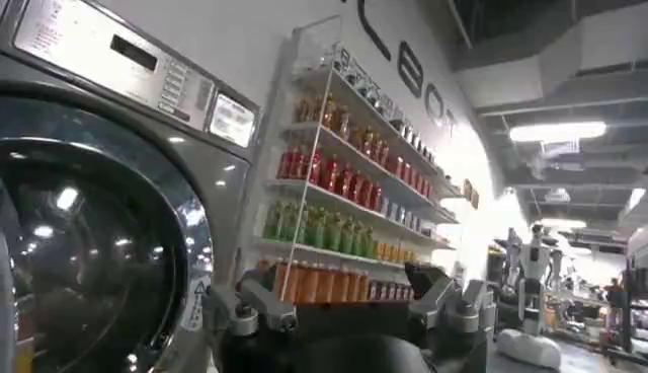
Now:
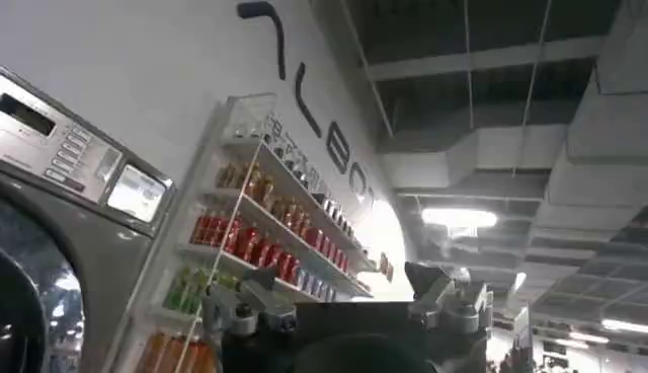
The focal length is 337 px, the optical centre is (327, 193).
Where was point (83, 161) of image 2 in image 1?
[184, 93]
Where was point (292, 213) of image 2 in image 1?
[369, 141]
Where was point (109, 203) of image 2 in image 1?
[211, 130]
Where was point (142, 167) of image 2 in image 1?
[232, 95]
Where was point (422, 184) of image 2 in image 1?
[509, 99]
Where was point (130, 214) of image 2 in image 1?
[229, 140]
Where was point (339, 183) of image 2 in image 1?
[415, 109]
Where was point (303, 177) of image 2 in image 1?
[377, 104]
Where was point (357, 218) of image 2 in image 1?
[437, 143]
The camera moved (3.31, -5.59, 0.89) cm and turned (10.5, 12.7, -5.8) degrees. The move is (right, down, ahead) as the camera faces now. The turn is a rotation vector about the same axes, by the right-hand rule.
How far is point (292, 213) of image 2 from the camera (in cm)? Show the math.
Same point in image 1: (369, 141)
Lens distortion: small
With the camera's turn undone = (369, 141) rotated by (-10.5, -12.7, 5.8) degrees = (296, 204)
Parallax in y = 204 − 213 = -9 px, too small to triangulate
Depth by eye ≈ 242.6 cm
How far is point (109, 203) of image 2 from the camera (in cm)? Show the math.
Same point in image 1: (211, 130)
Lens distortion: small
With the camera's turn undone = (211, 130) rotated by (-10.5, -12.7, 5.8) degrees = (127, 173)
Parallax in y = 173 − 203 = -30 px
Pixels from centre = 173 − 193 = -20 px
Depth = (focal length × move down − pixels from centre × move ahead) ÷ parallax = (337 × (-5.59) − (-20) × 0.89) ÷ (-30) = (-1883.83 − (-17.8)) ÷ (-30) = -1866.03 ÷ (-30) = 62.2 cm
